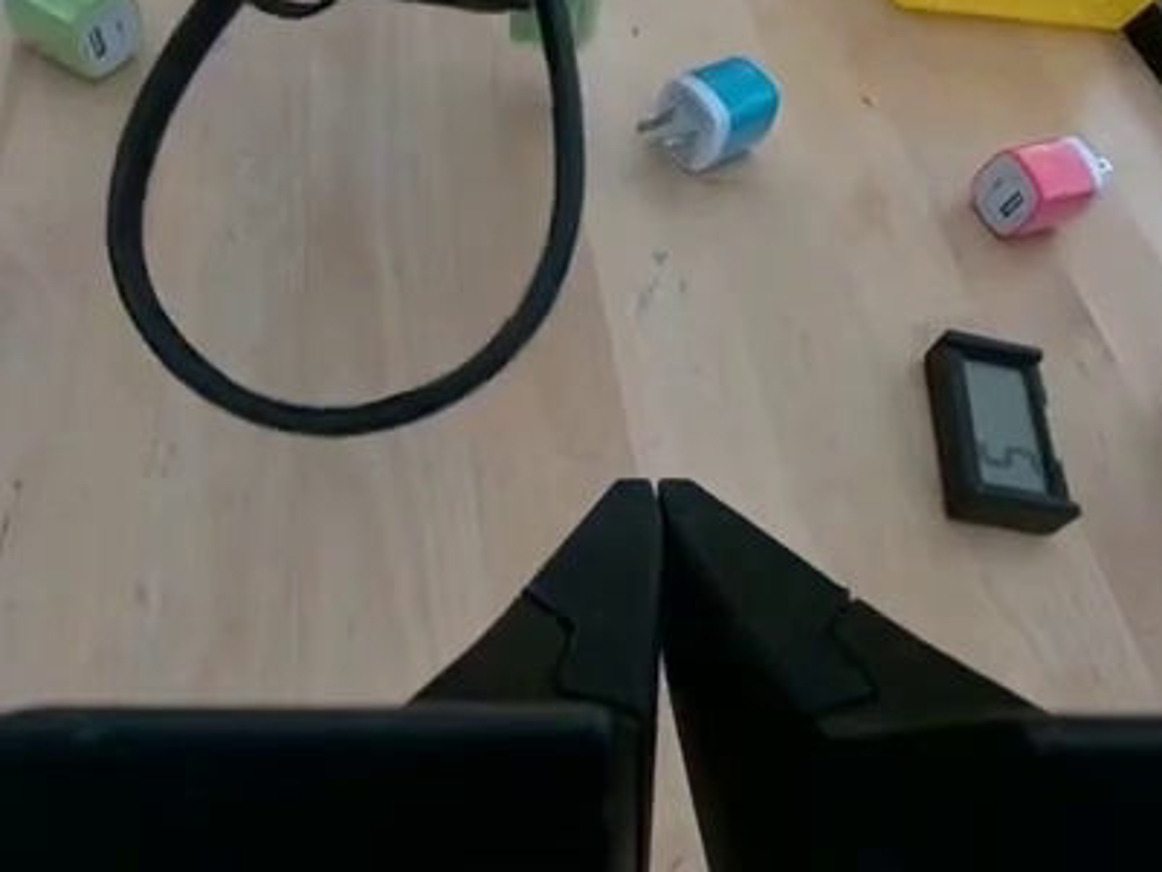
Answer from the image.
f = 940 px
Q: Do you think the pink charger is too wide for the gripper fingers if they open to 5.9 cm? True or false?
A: False
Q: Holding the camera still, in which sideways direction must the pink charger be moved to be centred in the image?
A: Left
